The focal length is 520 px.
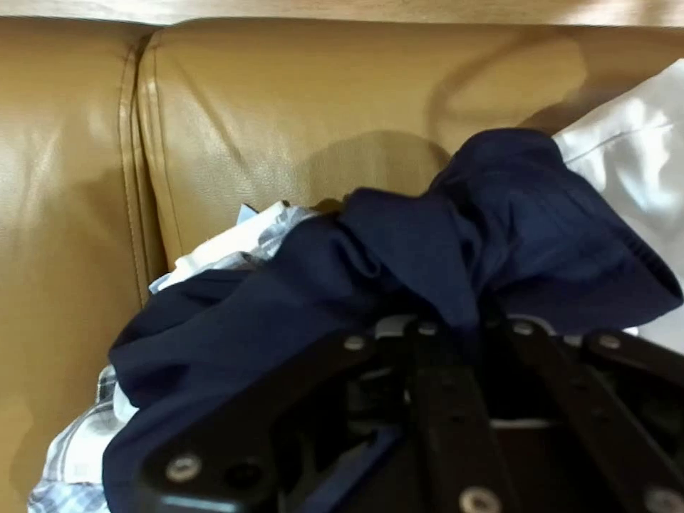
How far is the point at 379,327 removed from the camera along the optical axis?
13.4 centimetres

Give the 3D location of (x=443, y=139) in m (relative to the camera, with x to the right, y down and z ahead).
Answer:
(0.061, -0.070, 0.311)

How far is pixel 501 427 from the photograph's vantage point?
96 mm

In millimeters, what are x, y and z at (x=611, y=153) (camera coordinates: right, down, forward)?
(141, -54, 270)

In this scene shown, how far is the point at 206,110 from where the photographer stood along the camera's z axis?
0.313m

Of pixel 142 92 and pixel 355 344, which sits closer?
pixel 355 344

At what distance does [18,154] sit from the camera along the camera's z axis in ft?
1.038

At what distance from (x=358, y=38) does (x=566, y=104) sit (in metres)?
0.130

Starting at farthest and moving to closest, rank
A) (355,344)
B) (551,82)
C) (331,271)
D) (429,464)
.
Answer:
(551,82)
(331,271)
(355,344)
(429,464)

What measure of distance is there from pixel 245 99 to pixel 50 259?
0.163 m

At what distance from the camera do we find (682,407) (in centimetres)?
10.6

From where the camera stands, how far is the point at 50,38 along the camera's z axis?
31.4 centimetres

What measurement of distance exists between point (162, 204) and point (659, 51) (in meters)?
0.319

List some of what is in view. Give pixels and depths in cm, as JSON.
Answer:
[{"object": "blue-and-white plaid cloth", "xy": [70, 463], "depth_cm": 31.7}, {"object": "brown leather sofa", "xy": [2, 249], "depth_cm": 33.5}, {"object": "crumpled navy-blue cloth garment", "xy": [293, 299], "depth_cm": 15.3}]

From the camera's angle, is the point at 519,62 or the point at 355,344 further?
the point at 519,62

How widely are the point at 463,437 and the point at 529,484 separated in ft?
0.041

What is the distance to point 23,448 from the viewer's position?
0.390 m

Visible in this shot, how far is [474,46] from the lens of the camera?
1.045 ft
